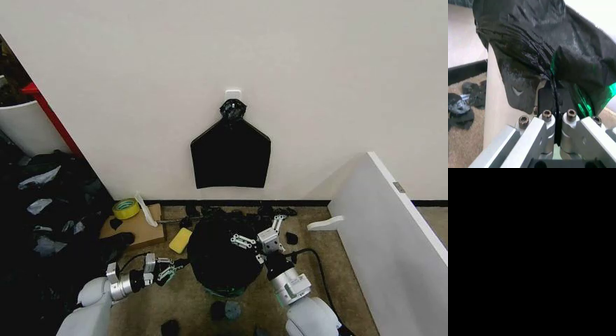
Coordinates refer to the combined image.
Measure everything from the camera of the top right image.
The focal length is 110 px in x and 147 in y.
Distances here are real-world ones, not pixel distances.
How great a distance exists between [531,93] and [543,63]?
31 millimetres

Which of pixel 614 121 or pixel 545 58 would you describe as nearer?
pixel 545 58

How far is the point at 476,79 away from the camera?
0.542 meters

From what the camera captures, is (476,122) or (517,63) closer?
(517,63)

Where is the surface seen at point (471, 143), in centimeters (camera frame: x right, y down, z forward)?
(-16.7, 12.4, 33.3)

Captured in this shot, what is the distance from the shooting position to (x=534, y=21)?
12.7 cm

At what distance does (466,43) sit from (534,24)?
41.1 centimetres

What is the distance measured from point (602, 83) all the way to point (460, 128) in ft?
1.264

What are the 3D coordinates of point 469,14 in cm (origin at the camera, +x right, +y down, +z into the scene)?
(-21.5, -18.2, 41.8)

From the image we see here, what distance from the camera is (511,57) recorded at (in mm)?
135

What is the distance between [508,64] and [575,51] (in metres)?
0.077

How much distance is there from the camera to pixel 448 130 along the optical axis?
33.9 cm

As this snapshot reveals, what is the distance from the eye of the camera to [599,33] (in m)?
0.121

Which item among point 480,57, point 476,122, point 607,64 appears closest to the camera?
point 607,64

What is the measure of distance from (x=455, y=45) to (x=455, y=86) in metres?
0.124

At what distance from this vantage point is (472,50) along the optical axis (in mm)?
489

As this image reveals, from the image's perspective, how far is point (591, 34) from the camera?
125 millimetres

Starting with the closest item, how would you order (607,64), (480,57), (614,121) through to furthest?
1. (607,64)
2. (480,57)
3. (614,121)

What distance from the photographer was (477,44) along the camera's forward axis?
0.492 metres

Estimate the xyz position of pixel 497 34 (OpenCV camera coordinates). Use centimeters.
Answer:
(-3.8, -4.1, 13.2)

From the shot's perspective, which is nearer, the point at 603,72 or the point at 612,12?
the point at 603,72

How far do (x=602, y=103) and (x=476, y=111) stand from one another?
0.401 m

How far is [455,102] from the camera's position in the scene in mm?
410
